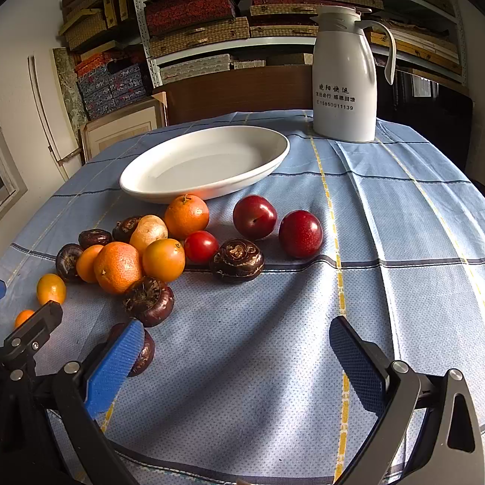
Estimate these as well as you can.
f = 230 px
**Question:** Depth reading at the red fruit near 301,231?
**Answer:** 178 millimeters.

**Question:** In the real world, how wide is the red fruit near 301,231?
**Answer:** Roughly 37 millimeters.

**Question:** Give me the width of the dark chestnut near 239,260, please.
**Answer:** I'd say 38 millimeters.

